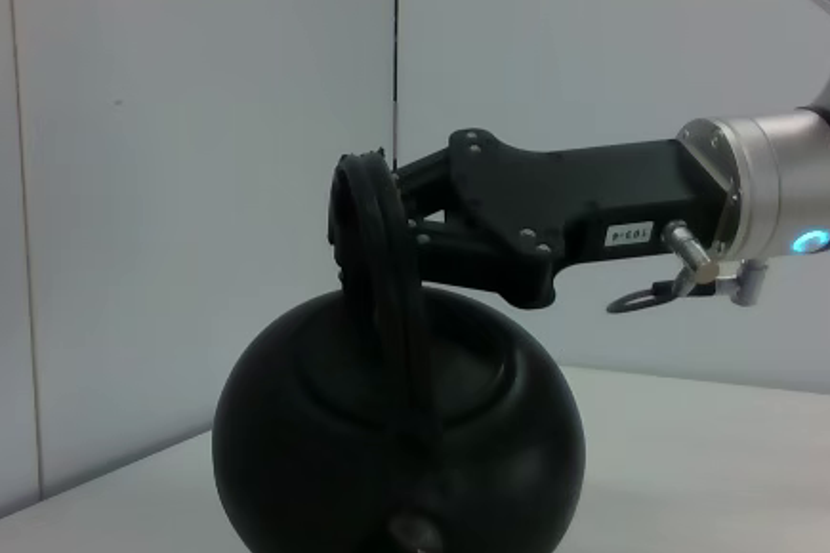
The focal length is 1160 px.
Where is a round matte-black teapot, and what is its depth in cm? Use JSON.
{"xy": [401, 450], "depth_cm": 35.5}
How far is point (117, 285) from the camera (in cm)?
67.3
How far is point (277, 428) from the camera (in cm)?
37.2
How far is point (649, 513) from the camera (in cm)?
58.2
